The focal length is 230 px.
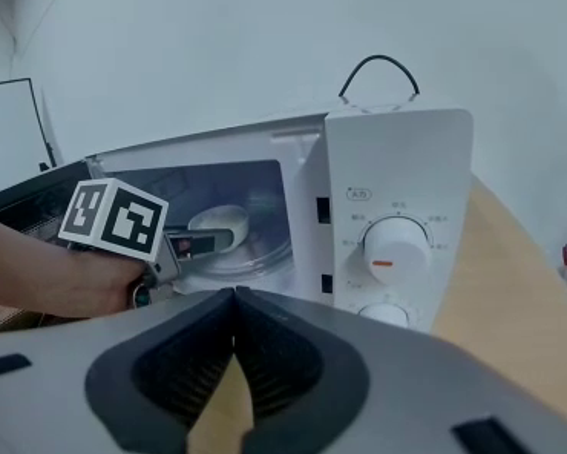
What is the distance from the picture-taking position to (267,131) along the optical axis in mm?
158

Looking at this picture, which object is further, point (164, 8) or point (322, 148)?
point (164, 8)

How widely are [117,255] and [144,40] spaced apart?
940 mm

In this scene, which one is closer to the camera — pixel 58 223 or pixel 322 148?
pixel 322 148

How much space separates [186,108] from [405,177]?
0.857 meters

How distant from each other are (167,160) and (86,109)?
1332mm

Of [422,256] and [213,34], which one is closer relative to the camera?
[422,256]

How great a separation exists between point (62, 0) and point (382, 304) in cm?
187.7

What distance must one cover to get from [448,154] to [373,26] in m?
0.614

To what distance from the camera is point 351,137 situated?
0.115 m

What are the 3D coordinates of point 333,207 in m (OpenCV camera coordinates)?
(0.030, -0.011, 0.142)

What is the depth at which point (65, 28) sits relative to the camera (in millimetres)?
629

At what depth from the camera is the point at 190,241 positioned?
0.258 metres

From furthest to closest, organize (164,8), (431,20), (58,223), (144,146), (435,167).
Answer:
(164,8)
(431,20)
(58,223)
(144,146)
(435,167)

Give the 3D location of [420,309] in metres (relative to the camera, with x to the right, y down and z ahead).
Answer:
(0.101, 0.063, 0.166)

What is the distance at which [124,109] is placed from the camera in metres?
0.819

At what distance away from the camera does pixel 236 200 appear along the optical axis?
516 mm

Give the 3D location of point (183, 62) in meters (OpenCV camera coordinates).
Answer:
(-0.347, -0.581, 0.634)

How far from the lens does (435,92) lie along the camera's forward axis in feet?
1.674

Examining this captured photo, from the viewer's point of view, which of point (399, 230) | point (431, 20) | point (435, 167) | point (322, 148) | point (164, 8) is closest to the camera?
point (435, 167)

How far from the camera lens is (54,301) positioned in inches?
5.86

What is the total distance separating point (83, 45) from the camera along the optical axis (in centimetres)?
67.2

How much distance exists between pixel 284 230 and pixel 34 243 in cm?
33.7
